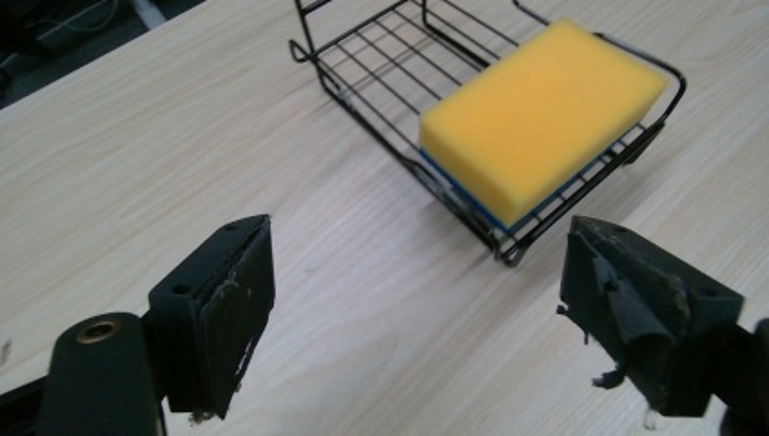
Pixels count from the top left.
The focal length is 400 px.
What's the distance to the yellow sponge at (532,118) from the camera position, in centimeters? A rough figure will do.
I'd estimate 20 centimeters.
